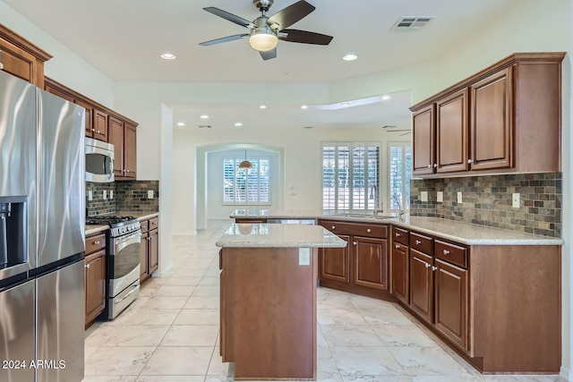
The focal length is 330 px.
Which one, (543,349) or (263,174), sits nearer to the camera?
(543,349)

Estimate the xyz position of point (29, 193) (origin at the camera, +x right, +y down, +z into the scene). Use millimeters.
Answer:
(-1278, 13, 1629)

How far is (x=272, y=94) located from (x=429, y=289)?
124 inches

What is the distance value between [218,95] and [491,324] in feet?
13.0

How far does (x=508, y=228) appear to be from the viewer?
2629 millimetres

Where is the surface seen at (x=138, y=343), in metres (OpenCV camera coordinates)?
(-1.19, 1.22, 2.63)

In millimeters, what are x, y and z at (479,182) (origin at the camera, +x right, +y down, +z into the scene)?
(1772, -74, 3002)

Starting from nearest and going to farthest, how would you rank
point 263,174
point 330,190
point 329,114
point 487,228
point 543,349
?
point 543,349, point 487,228, point 329,114, point 330,190, point 263,174

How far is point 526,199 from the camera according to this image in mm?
2445

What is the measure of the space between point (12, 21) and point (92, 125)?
1059 mm

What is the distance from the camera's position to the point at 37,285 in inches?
66.4

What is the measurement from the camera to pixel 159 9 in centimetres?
266

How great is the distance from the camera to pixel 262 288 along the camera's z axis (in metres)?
2.11

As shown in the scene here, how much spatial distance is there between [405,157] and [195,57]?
624 cm

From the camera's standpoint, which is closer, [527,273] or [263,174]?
[527,273]

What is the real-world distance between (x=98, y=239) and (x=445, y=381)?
291 cm

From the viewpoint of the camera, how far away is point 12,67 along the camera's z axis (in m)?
1.90

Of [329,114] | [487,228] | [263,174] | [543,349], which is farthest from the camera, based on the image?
[263,174]

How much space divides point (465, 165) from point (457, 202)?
0.77m

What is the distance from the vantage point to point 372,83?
4.20 meters

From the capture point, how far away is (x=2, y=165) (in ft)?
4.87

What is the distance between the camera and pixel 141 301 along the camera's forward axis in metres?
3.57

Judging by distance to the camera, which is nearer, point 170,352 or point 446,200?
point 170,352
